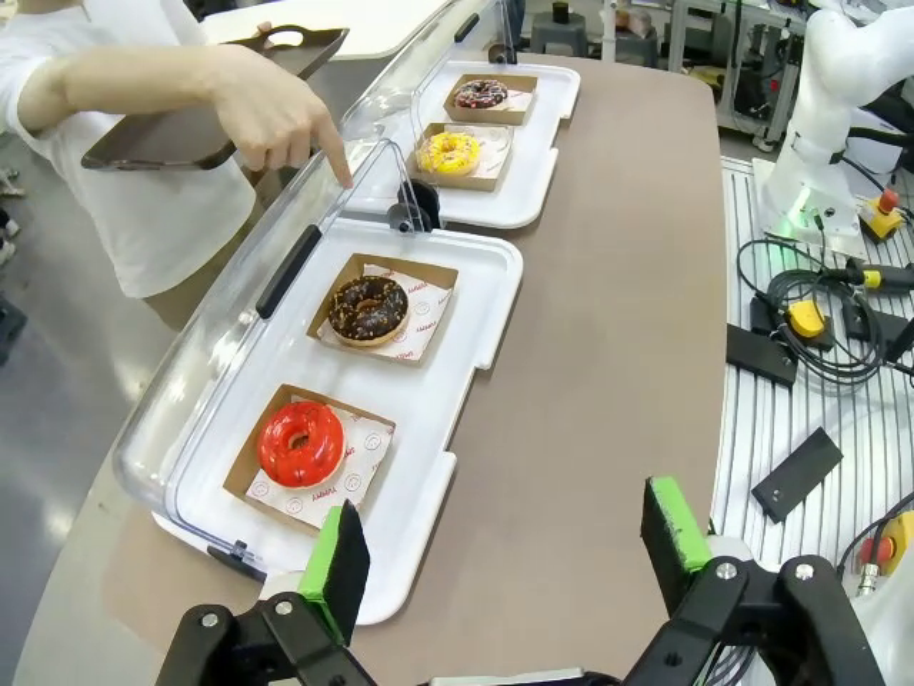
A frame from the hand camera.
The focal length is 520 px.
Which one is closer to the lens, the red-glazed donut at (x=303, y=443) or the cardboard box at (x=524, y=85), in this image?
Answer:
The red-glazed donut is closer to the camera.
The chocolate donut at (x=369, y=306) less wide than 160 mm? (Y/N)
Answer:
Y.
The chocolate donut at (x=369, y=306) is how far from the camera?
Answer:
It's roughly 586 mm from the lens.
